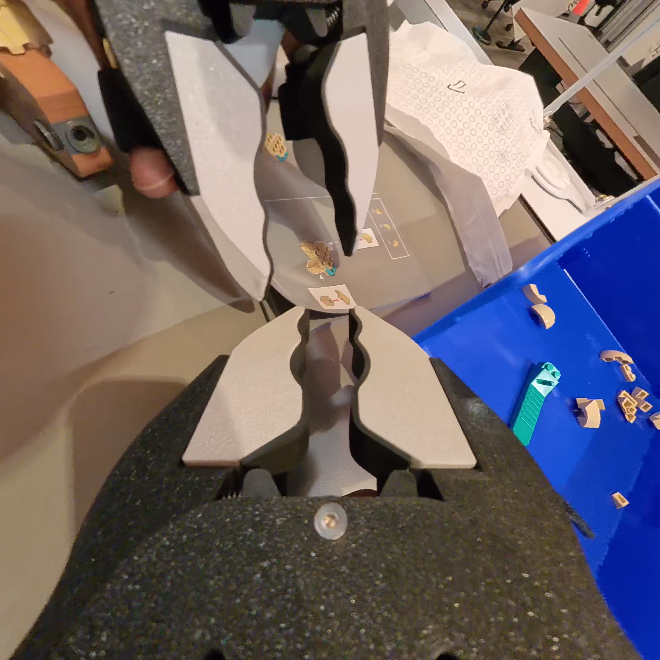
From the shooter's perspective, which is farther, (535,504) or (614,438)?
(614,438)

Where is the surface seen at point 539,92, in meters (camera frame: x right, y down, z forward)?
(0.945, -1.069, 1.247)

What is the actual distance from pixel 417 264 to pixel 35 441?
0.767 ft

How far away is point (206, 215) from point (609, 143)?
5.779 ft

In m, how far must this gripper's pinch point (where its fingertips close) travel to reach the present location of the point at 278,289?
0.037

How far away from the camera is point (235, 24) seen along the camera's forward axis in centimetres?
8.3

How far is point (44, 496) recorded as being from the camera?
105 millimetres

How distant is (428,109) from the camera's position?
0.249 metres

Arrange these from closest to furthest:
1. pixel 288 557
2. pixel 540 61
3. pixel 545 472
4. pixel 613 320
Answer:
pixel 288 557 → pixel 545 472 → pixel 613 320 → pixel 540 61

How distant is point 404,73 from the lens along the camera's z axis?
26.1cm

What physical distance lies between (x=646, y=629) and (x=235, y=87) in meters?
0.315

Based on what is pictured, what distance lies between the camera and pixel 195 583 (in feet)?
0.139

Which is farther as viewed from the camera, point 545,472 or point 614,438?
point 614,438

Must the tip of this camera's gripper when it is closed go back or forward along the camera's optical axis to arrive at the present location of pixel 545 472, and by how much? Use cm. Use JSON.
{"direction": "forward", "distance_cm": 4.8}

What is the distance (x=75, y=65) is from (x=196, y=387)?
23.1 centimetres

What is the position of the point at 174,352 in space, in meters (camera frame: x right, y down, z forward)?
(-0.077, 0.011, 0.137)

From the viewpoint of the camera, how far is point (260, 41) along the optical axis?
0.102 m

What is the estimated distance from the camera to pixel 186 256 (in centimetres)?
15.5

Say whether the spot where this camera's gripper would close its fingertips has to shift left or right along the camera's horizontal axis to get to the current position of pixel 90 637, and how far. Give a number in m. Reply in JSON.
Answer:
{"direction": "left", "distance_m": 0.032}

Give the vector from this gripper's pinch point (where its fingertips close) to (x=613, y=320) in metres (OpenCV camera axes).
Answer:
(0.286, 0.000, 0.136)

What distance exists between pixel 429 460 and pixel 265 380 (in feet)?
0.163

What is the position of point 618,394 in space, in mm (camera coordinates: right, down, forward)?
(264, 59, 253)

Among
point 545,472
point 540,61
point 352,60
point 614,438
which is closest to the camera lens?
point 352,60

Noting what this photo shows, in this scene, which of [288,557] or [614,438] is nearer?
[288,557]

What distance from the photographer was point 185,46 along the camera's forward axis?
0.258 feet

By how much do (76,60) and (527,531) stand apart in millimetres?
306

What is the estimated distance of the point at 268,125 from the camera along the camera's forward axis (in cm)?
20.9
